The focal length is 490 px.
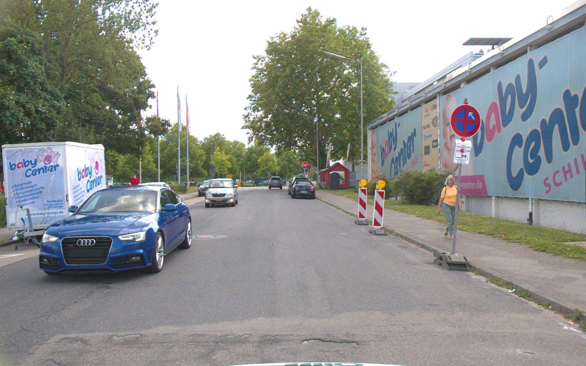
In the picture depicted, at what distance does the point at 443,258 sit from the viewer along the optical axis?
369 inches

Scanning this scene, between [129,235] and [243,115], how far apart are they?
63.7m

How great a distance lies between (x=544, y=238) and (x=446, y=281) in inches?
193

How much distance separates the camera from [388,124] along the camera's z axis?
46436 mm

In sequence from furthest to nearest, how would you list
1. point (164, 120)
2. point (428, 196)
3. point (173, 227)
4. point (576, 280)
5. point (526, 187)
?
point (164, 120), point (428, 196), point (526, 187), point (173, 227), point (576, 280)

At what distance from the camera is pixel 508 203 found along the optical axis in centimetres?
2383

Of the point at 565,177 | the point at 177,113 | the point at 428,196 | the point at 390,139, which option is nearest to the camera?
the point at 565,177

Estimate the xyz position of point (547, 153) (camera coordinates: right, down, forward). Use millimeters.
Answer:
(10001, -1005, 19750)

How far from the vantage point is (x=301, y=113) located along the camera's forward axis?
66.6 metres

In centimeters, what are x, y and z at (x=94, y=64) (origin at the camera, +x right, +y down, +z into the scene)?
(-1499, -816, 3637)

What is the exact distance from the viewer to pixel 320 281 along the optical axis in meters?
7.39

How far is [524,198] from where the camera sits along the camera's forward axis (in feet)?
73.0

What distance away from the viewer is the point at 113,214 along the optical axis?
8490 mm

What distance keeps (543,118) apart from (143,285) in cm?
1811

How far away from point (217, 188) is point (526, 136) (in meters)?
15.7

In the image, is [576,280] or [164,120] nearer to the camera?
[576,280]

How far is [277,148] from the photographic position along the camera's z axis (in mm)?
71574

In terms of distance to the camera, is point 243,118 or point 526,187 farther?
point 243,118

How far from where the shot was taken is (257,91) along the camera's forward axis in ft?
220

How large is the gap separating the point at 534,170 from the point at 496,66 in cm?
638

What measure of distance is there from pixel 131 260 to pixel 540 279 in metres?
6.33

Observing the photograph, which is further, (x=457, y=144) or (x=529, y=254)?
(x=457, y=144)

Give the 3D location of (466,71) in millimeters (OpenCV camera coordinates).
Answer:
(9089, -5588, 26508)
